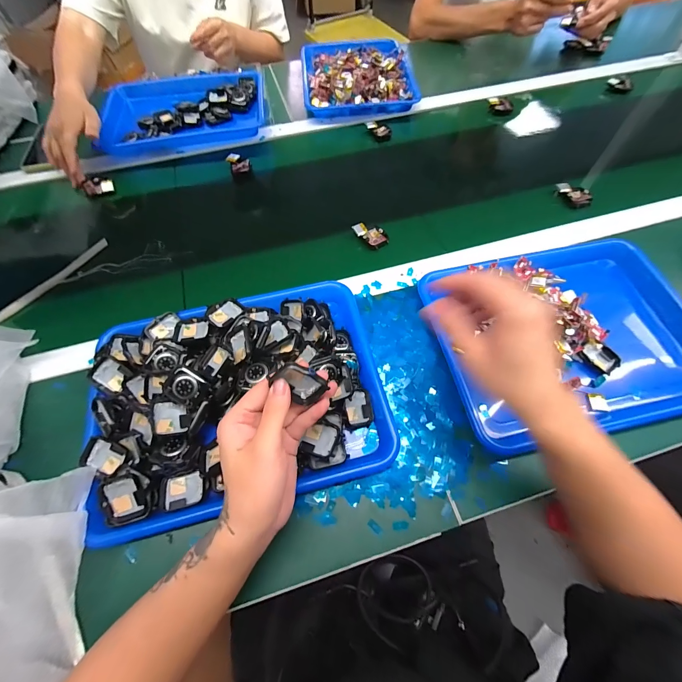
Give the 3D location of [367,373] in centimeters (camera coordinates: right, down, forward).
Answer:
(3.3, 4.0, 37.6)

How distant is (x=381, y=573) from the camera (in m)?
0.435

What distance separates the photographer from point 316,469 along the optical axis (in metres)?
0.337

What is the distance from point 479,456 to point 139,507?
363 millimetres

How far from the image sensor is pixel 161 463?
29.8 cm

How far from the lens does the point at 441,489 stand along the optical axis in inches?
13.20

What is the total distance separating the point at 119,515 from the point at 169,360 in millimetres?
163

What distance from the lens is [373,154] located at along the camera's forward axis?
0.624m

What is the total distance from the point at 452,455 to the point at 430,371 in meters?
0.102

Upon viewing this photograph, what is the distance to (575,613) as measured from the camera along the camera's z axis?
0.289 metres

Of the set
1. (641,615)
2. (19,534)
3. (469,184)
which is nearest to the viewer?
(641,615)

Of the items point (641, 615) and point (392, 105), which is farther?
point (392, 105)

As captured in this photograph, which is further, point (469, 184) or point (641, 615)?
point (469, 184)

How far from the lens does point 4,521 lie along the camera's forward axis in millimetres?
266

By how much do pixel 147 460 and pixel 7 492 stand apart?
108 mm

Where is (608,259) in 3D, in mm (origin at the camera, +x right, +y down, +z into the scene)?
(398, -121, 457)

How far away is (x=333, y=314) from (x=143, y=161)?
497 mm

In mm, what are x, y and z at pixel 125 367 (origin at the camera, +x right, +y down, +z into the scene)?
(-258, 32, 367)

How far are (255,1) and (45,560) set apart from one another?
3.762ft

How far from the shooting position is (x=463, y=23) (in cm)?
76.1

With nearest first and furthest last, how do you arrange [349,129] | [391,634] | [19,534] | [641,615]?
[641,615]
[19,534]
[391,634]
[349,129]

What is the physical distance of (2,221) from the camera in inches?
23.58

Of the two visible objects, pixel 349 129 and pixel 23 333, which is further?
pixel 349 129
